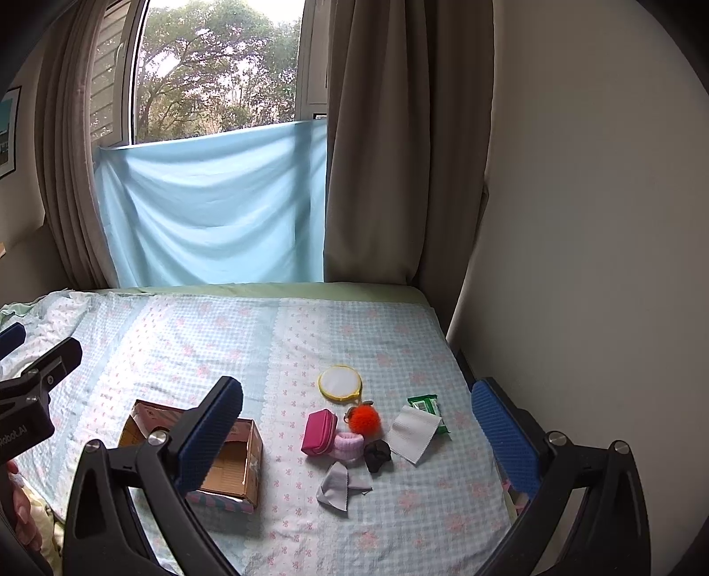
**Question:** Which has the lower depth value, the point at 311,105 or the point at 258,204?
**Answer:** The point at 311,105

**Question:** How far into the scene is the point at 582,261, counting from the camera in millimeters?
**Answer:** Roughly 437 mm

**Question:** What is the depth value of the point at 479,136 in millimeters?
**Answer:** Roughly 718 mm

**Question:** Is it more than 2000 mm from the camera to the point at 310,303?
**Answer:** No

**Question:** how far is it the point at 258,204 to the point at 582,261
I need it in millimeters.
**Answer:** Roughly 1155 mm

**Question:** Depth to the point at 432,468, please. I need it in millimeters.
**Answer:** Roughly 491 mm

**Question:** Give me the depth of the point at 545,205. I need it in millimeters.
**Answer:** Roughly 538 mm

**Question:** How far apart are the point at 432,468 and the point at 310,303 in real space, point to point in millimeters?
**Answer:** Roughly 652 mm

